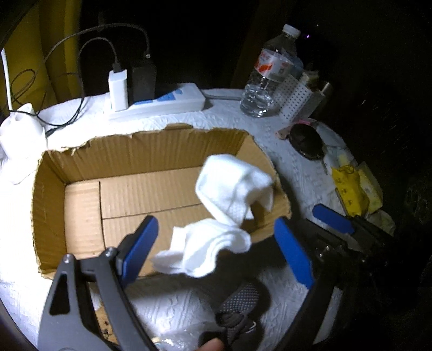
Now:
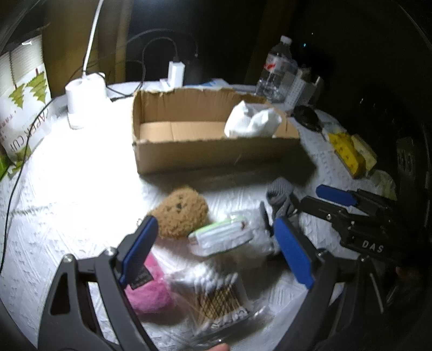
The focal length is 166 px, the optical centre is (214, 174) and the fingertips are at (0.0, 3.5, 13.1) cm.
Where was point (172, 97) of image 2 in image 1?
[89, 151]
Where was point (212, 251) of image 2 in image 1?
out of view
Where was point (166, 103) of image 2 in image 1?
[85, 160]
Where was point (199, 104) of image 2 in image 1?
[133, 153]
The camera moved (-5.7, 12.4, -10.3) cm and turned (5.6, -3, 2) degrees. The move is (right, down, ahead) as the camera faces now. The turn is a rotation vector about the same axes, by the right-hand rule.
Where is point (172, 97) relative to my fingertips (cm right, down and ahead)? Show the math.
Same point in image 1: (89, 151)
Lens distortion: too large to triangulate
Estimated depth ~ 25.2 cm
Right of the camera ~ -7.2 cm
Down from the camera ~ -13.0 cm
From the fingertips = (right, down, depth) - fingertips = (-7.2, -13.0, 25.2) - (0.0, 3.5, 13.1) = (-7.2, -16.5, 12.1) cm
Would the fingertips close on that exact spot? no
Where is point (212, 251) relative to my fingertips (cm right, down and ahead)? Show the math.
Same point in image 1: out of view, so can't triangulate
Estimated depth ~ 11.7 cm
Right of the camera ~ -0.1 cm
Down from the camera ~ 5.9 cm
From the fingertips = (right, down, depth) - fingertips = (-0.1, 5.9, 11.7) - (0.0, 3.5, 13.1) = (-0.1, 2.4, -1.4) cm
Would the fingertips close on that exact spot? no
